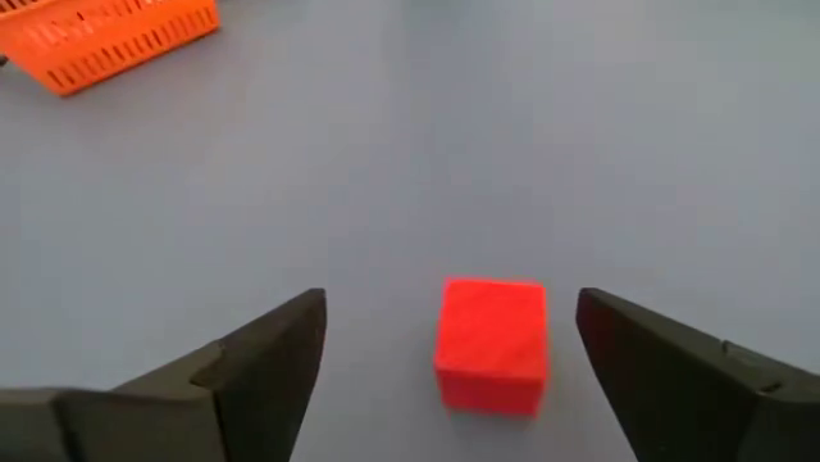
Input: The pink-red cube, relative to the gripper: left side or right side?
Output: right
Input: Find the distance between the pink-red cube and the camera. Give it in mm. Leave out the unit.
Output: 112
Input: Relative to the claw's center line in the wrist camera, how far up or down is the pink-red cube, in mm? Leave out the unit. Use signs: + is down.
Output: +12
